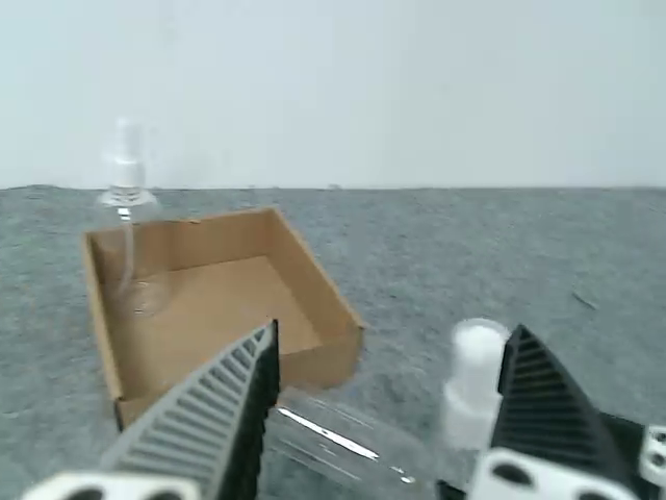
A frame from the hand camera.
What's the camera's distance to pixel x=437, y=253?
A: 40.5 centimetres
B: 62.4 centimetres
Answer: A
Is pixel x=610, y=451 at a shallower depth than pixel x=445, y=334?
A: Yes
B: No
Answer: A
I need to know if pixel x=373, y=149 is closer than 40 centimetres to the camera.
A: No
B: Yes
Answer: A
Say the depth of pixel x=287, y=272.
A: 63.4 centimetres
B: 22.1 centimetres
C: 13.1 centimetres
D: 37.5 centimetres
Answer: D
